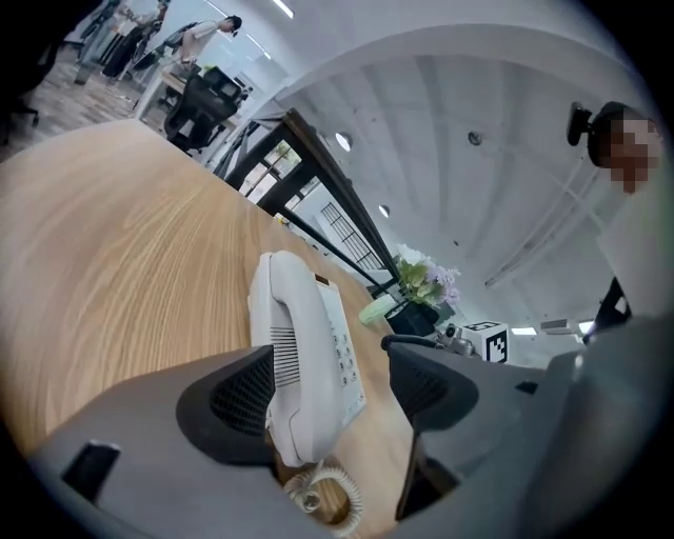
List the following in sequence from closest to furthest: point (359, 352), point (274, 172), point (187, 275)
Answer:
1. point (187, 275)
2. point (359, 352)
3. point (274, 172)

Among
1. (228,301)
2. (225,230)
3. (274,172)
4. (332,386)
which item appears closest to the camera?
(332,386)

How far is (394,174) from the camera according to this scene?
4523mm

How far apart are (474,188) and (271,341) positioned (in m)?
4.13

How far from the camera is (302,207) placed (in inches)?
255.98

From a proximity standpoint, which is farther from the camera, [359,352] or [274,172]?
[274,172]

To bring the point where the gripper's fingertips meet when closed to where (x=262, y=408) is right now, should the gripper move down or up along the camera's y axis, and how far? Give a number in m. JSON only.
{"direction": "down", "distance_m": 0.025}

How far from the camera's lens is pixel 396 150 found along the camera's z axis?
11.731 feet

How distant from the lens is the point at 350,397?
0.579ft

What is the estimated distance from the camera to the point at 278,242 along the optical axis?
0.38 m

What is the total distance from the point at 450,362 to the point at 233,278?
0.770 feet

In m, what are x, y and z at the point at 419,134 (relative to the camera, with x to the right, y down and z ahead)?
(1.825, -2.956, 2.608)

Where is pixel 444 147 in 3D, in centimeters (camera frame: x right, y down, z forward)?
(220.8, -246.9, 237.9)

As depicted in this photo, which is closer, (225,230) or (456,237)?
(225,230)

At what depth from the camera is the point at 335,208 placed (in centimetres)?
685.6

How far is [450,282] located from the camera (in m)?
0.35

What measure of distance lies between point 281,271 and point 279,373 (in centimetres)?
9.3

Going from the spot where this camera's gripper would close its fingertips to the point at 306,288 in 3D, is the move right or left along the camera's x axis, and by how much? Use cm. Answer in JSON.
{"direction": "left", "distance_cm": 3.6}

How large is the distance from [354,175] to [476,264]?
5.68 m

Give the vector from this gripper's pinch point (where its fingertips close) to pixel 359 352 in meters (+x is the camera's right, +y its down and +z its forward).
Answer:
(0.049, 0.145, 0.244)

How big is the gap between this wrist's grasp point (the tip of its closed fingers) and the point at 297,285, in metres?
0.07

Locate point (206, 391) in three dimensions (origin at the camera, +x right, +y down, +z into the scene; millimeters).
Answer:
(-45, 42, 38)

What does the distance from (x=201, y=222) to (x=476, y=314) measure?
5.99 meters

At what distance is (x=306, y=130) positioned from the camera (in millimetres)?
355

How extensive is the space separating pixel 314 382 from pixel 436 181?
184.91 inches

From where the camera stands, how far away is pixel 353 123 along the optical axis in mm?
3820
